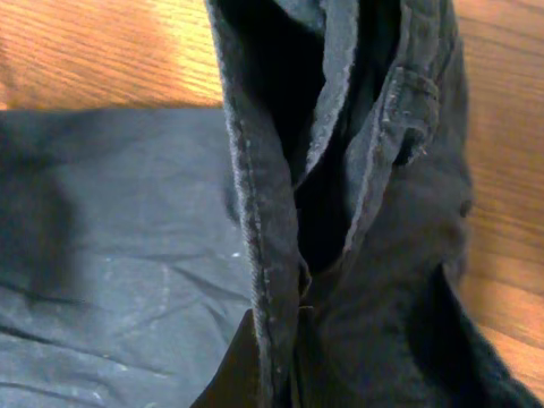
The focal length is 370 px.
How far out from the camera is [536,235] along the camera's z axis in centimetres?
22.2

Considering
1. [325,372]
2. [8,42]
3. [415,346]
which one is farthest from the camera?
[8,42]

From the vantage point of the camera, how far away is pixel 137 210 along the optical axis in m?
0.26

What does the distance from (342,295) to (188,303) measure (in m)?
0.10

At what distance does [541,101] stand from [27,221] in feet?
1.17

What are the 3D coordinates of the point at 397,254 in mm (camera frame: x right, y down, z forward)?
(74, 30, 218)

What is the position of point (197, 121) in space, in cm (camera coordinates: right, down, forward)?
(-5.2, -5.8, 25.8)

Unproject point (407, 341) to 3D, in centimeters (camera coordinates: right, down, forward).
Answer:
(8.1, 8.2, 21.8)

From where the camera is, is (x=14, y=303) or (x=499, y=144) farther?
(x=14, y=303)

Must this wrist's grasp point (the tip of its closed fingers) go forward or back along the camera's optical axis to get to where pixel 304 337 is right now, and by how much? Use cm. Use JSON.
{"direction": "back", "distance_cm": 1.9}

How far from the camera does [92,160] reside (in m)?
0.27

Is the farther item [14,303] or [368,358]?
[14,303]

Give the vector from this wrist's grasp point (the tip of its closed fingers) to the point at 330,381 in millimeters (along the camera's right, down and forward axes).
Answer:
(9, -6, -35)

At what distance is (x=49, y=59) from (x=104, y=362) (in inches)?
8.88

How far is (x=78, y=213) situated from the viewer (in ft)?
0.85

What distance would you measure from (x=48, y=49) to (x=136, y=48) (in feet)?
0.23

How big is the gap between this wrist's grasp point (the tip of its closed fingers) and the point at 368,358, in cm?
14.7

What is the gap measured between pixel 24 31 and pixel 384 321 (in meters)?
0.34

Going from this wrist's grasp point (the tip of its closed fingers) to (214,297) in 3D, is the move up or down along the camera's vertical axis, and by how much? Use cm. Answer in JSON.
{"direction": "down", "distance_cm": 2.7}

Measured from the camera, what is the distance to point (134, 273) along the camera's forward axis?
25.3 centimetres

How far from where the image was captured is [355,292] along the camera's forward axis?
0.716 feet

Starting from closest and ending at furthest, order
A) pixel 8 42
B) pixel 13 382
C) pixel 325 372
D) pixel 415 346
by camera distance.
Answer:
1. pixel 325 372
2. pixel 415 346
3. pixel 13 382
4. pixel 8 42

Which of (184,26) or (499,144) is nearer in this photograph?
(499,144)

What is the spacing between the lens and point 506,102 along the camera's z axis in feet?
0.77

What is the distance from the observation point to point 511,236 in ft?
0.73

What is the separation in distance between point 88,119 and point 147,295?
0.13 m

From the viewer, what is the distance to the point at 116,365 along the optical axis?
24.7 cm
